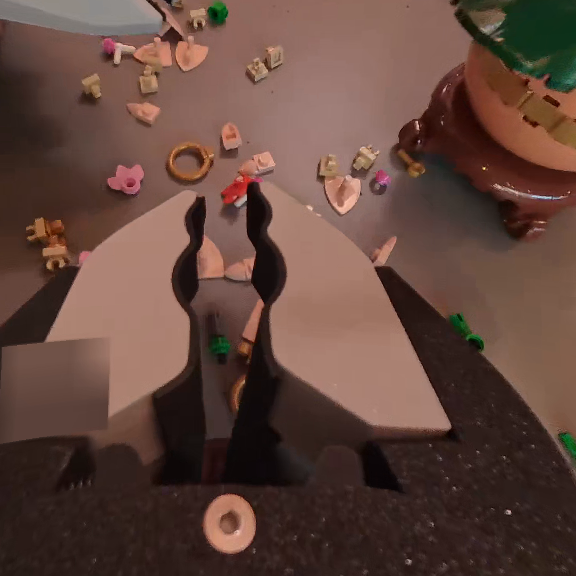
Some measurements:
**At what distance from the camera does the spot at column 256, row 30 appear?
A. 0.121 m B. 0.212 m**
B

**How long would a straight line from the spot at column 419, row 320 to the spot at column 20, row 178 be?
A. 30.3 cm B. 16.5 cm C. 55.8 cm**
B

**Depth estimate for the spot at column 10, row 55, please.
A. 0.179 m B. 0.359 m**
A

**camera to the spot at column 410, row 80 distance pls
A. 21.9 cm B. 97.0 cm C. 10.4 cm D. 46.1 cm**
A

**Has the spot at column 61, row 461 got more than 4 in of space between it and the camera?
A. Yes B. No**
B

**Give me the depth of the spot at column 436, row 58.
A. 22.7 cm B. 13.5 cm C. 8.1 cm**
A

